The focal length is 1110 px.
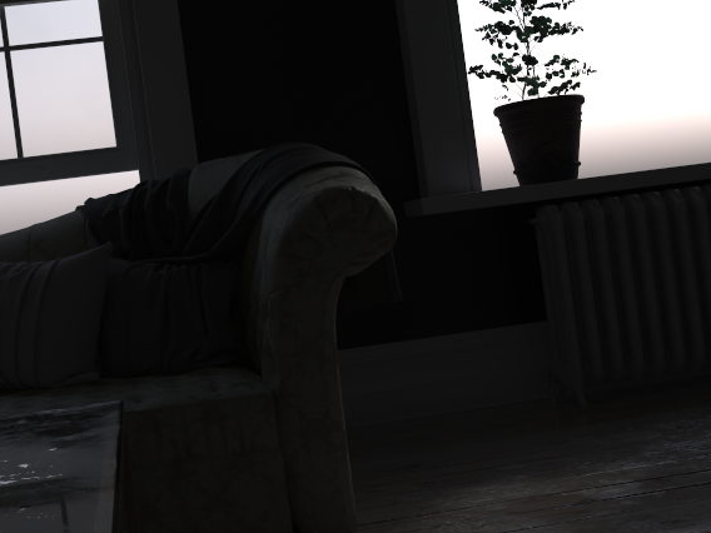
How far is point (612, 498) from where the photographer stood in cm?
313

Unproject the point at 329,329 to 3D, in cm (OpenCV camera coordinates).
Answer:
(-7, 17, 300)

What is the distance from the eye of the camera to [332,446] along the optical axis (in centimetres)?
299

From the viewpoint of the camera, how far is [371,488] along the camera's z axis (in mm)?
3562

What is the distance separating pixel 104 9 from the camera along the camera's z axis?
175 inches

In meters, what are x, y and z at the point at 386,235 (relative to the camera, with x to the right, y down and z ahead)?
(0.08, -0.08, 3.02)

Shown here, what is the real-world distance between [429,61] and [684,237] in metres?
1.25

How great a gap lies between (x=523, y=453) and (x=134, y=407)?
1.47 m

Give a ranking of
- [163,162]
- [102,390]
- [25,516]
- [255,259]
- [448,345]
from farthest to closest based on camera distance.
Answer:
[448,345], [163,162], [255,259], [102,390], [25,516]

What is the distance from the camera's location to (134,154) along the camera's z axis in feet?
14.7

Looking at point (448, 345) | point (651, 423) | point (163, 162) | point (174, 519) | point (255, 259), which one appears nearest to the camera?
point (174, 519)

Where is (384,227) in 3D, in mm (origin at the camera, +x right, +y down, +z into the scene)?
(78, -107, 3017)

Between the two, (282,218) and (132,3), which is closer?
(282,218)

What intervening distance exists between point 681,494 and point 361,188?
1195 mm

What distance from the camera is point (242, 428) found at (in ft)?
9.68

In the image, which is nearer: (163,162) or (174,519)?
(174,519)

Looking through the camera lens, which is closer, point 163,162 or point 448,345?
point 163,162

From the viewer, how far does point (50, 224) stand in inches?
154

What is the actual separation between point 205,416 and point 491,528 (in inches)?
31.6

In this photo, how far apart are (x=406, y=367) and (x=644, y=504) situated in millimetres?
1807

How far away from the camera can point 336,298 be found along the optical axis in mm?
3008

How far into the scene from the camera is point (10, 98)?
439cm

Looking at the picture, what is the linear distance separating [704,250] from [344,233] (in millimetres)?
2168
